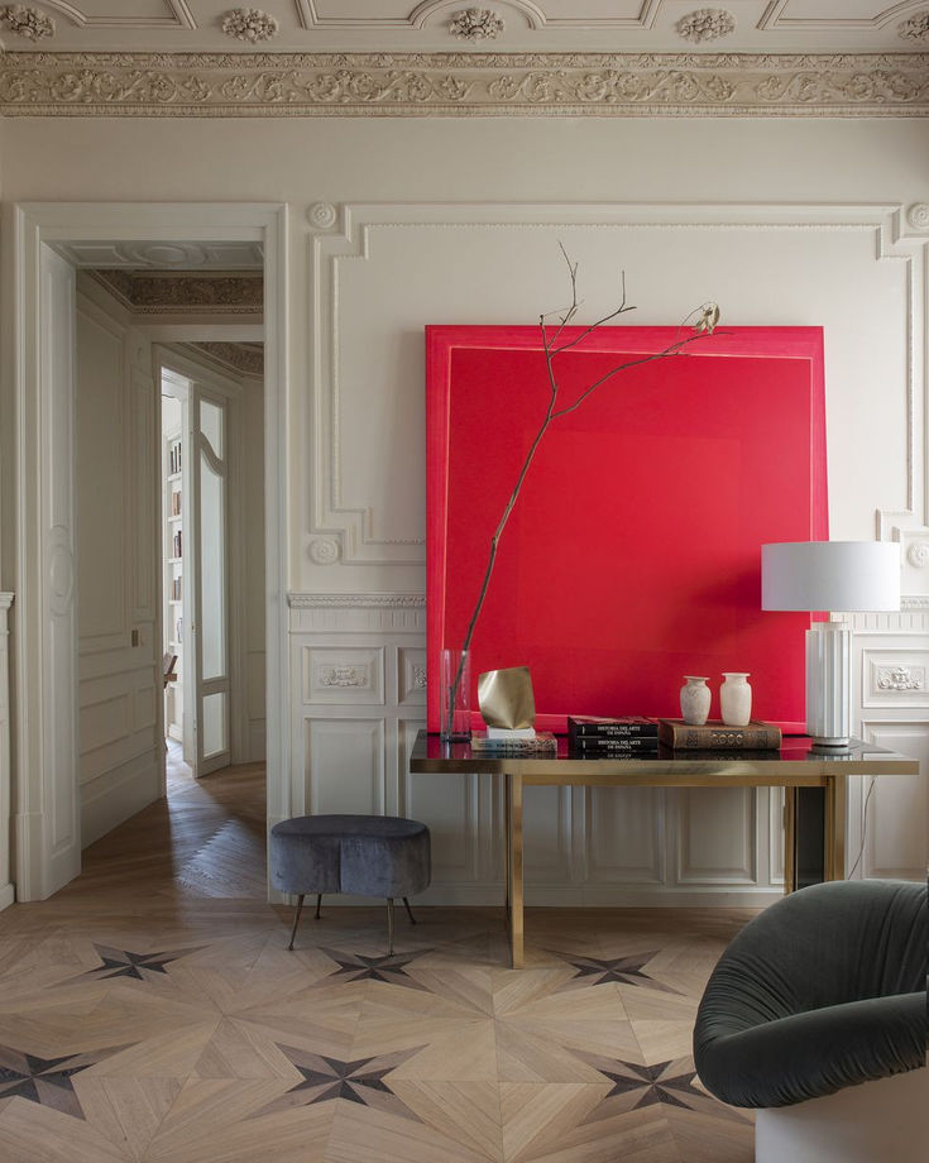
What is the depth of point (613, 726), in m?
3.367
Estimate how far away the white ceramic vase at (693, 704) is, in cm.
351.6
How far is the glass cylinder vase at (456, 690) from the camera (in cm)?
356.4
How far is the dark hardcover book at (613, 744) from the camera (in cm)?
335.5
